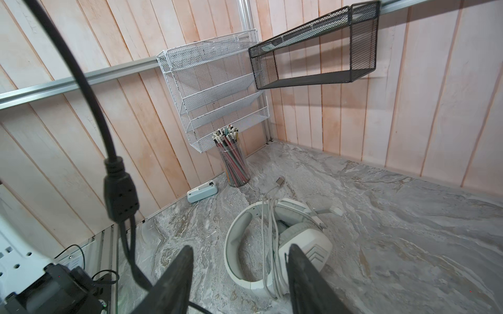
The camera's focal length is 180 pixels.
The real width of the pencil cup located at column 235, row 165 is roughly 7.1 cm.
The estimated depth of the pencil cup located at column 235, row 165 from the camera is 58.8 cm.
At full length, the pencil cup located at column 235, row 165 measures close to 15.5 cm.
